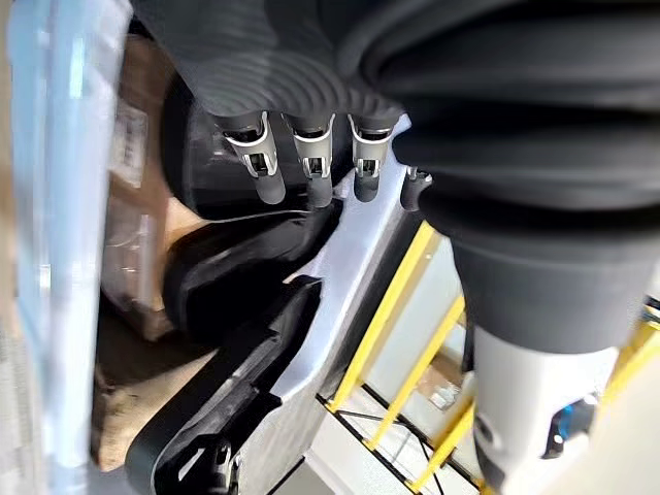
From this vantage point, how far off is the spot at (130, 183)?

31.6 centimeters

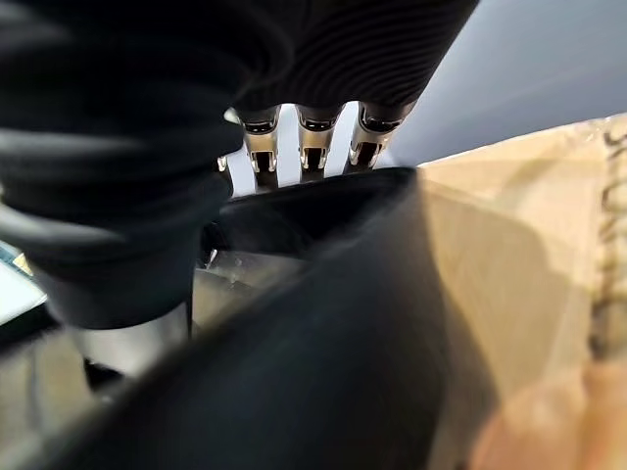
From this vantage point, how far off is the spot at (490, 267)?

17.8 centimeters

